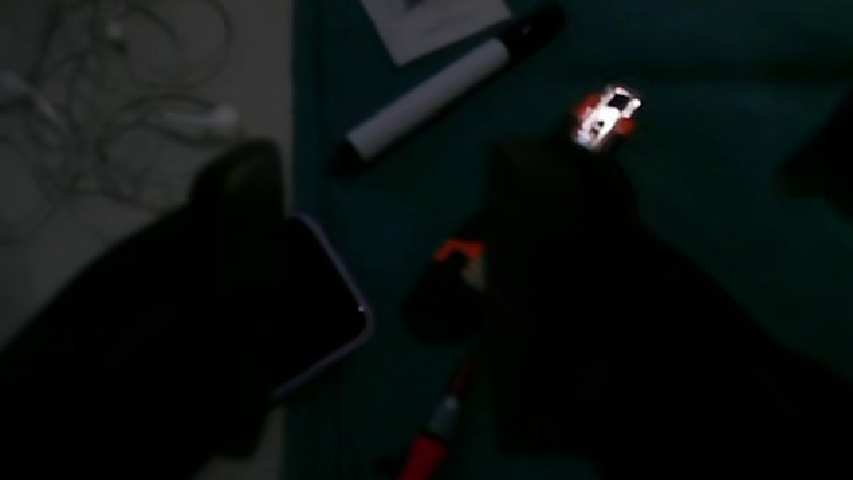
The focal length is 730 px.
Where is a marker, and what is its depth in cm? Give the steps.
Pixel: (535, 28)
Edge pixels: (339, 160), (562, 11)
Span in pixels = sqrt((562 - 339)**2 + (160 - 11)**2) = 268 px
Physical span ~ 14.4 cm
Depth = focal length * physical span / span in pixels = 730 * 14.4 / 268 = 39.2 cm
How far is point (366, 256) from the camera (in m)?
0.358
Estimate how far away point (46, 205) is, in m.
0.357
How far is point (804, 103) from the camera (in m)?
0.383
